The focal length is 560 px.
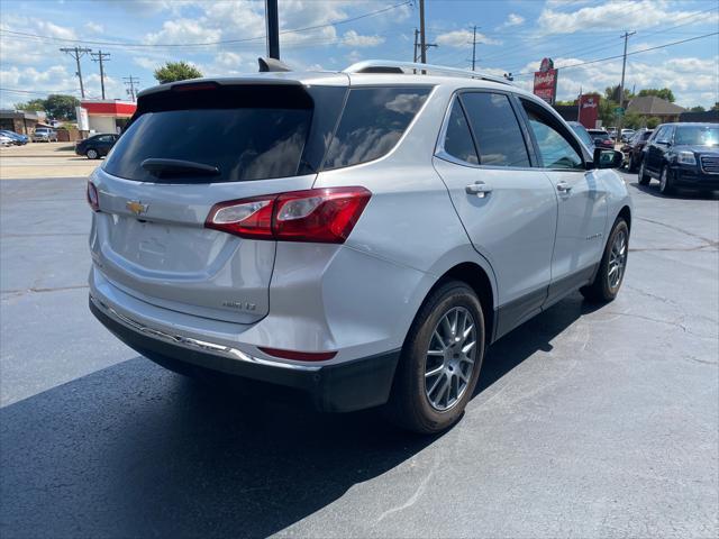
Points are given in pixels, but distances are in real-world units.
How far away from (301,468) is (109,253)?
1.53m

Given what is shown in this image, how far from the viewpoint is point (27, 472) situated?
9.29ft

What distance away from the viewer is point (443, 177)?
286 cm

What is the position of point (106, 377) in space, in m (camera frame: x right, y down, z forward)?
(-1.76, 0.75, 3.89)

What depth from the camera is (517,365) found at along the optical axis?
413cm

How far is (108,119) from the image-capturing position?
5741 cm

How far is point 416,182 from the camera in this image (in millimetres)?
2678

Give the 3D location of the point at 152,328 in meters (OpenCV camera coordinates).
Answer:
(-0.98, 0.28, 2.66)

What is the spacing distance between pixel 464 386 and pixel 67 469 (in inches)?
85.2

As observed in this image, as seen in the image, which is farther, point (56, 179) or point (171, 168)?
point (56, 179)

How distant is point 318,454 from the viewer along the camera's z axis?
299 cm

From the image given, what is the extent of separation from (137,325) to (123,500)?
2.67 ft

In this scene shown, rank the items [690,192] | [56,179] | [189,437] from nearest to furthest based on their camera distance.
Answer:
[189,437] → [690,192] → [56,179]

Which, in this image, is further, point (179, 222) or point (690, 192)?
point (690, 192)

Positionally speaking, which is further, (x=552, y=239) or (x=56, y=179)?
(x=56, y=179)

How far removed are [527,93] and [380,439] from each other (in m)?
2.66

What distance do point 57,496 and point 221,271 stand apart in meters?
1.38

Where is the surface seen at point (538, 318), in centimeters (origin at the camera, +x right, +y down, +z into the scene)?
(166, 45, 519)

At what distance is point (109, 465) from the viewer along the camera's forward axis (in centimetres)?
288

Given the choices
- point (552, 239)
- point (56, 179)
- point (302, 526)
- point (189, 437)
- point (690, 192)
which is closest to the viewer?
point (302, 526)

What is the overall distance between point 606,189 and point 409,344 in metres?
3.08

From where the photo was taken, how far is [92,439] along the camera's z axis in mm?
3127

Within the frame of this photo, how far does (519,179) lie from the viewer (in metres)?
3.53
